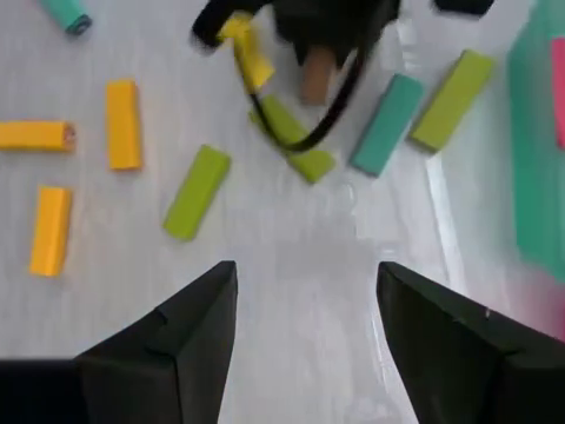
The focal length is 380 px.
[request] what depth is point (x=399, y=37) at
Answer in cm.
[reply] 30
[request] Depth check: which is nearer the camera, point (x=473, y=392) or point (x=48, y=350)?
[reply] point (x=473, y=392)
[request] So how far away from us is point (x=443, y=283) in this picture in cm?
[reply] 29
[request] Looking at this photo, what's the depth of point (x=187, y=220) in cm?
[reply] 30
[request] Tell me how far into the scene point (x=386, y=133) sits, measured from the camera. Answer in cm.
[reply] 29
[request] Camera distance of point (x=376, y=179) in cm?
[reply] 30
